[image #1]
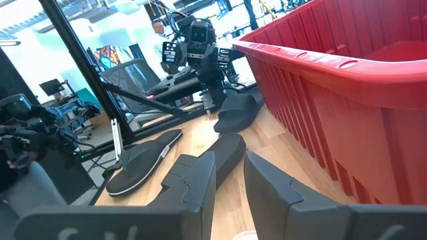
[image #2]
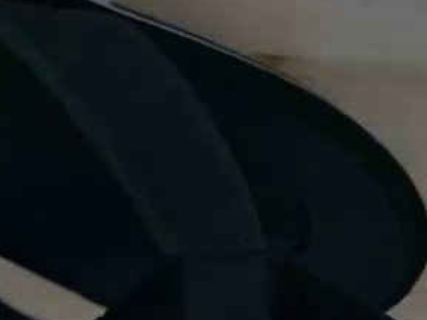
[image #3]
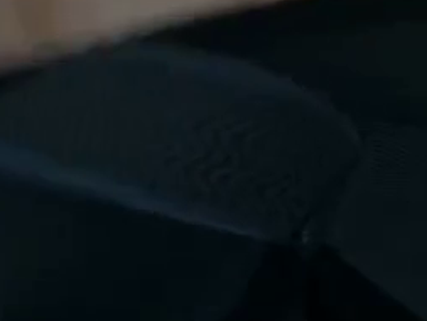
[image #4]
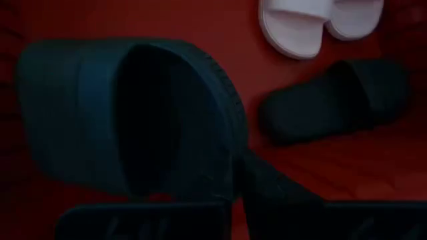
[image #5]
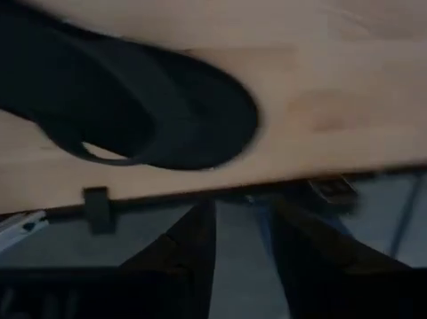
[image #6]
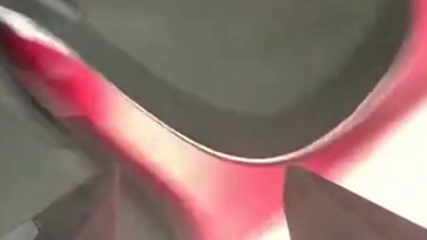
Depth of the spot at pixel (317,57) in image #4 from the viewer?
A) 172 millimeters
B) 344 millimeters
B
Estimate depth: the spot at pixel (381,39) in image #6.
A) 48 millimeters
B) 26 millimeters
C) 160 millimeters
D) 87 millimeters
C
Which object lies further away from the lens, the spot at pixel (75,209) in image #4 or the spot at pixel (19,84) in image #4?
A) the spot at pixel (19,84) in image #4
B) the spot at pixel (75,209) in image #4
A
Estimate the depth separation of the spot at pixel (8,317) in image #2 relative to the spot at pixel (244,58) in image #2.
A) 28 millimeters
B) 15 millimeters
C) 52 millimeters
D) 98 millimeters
A
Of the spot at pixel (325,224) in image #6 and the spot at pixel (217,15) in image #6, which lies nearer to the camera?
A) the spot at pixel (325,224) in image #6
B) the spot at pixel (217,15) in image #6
A
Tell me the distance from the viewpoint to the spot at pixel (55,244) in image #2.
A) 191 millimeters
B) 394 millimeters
A
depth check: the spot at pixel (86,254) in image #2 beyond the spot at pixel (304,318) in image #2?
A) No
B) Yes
B
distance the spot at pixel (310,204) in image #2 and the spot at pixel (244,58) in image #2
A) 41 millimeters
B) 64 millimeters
B
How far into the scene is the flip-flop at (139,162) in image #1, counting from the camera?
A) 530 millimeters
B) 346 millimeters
A
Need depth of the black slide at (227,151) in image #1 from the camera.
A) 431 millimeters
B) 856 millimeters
A
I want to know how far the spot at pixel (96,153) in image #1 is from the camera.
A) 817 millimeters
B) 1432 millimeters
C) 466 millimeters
A
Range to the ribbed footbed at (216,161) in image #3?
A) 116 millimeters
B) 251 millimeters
A
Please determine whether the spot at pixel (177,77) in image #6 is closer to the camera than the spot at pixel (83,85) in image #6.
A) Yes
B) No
A
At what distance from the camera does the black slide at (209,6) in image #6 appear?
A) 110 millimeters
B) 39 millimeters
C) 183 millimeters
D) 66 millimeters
C
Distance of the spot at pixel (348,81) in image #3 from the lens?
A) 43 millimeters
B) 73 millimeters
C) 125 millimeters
C
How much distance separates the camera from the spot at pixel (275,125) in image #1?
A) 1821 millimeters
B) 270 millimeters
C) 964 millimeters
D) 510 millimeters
D
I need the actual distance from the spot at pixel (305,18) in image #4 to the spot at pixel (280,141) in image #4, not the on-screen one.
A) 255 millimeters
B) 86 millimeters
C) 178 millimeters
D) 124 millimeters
C
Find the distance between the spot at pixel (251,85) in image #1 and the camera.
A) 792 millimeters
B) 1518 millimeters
A
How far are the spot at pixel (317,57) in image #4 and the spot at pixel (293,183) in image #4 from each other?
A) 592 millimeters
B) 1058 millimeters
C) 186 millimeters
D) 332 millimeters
D
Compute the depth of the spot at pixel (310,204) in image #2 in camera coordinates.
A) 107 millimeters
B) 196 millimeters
B
